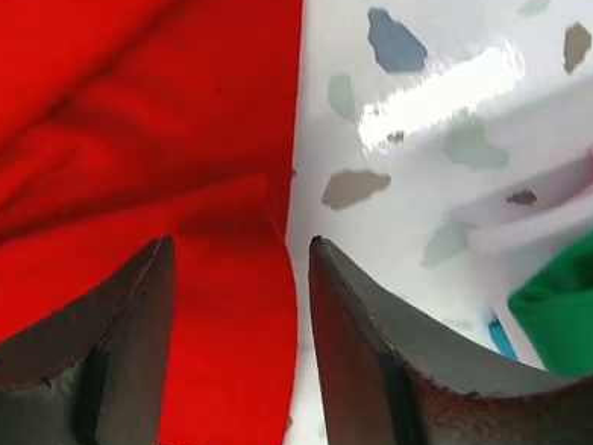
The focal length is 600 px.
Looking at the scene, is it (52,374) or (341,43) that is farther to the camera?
(341,43)

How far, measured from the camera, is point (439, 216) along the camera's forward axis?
18.8 cm

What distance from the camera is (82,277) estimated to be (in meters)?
0.187

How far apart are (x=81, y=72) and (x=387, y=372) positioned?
4.75 inches

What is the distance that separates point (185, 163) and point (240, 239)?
0.029 metres

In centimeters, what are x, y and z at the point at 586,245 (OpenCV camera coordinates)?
(6.7, 0.5, 14.4)

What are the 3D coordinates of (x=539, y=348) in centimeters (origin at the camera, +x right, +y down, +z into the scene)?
(5.3, 2.7, 13.7)

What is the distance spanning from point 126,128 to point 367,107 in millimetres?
70

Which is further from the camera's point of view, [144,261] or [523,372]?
[144,261]

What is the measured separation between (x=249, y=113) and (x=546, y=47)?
0.084 meters

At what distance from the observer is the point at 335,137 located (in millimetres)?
176

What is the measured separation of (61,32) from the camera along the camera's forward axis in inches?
5.86

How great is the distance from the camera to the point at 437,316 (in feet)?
0.665

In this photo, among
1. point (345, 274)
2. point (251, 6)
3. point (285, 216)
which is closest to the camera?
point (345, 274)

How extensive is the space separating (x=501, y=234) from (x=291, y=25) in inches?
3.10

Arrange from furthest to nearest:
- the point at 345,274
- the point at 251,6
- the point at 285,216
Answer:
1. the point at 285,216
2. the point at 251,6
3. the point at 345,274

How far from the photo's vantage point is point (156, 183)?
17.7 centimetres

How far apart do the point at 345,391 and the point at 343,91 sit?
96 millimetres

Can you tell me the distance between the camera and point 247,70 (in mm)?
164

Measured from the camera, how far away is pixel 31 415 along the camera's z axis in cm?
5.2

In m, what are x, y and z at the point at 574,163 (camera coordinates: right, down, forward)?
(0.081, -0.018, 0.181)

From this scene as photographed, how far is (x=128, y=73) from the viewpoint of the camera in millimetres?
164
